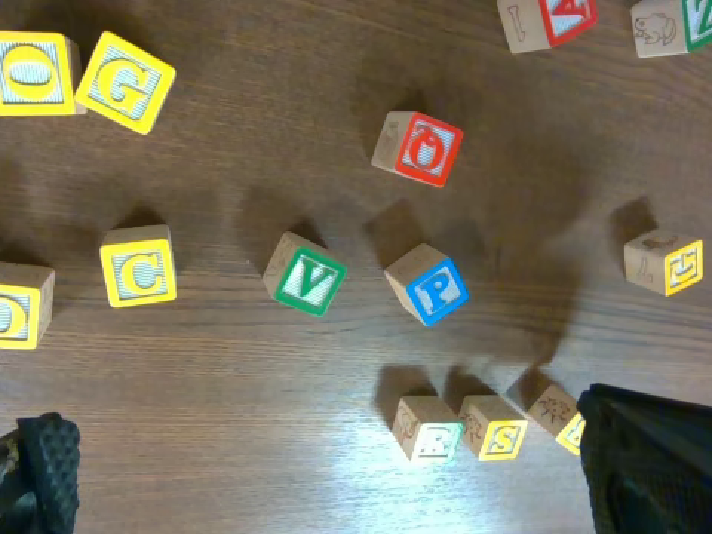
Can you tell how far the spot at (414, 21) is from the camera? Roughly is fine. Tell me briefly. 0.25 meters.
Could you work out the distance between the spot at (653, 297) and the spot at (15, 282)? Roughly is fine. Answer in a sentence. It comes to 0.41 meters.
How far does the spot at (485, 325) lie from the point of view of this shot? Roughly is fine. Tell me briefly. 0.33 meters, roughly.
Would you say the spot at (528, 370) sits under 0.2 meters away from the camera? no
Measure how far the spot at (490, 114) and the spot at (107, 45) are from each other. Roughly is fine. Tell me briefly. Around 0.20 meters, point to point.
Please report the distance between the lens and the spot at (15, 282). Roughly is fine. Tell me briefly. Looks like 0.20 meters.
Along the viewing direction, how far away is the spot at (490, 114)? Roughly is fine. Answer in a sentence. The camera is 0.28 meters from the spot at (490, 114).
Which is more close to camera, the spot at (107, 45) or the spot at (653, 297)? Tell me briefly. Going with the spot at (107, 45).
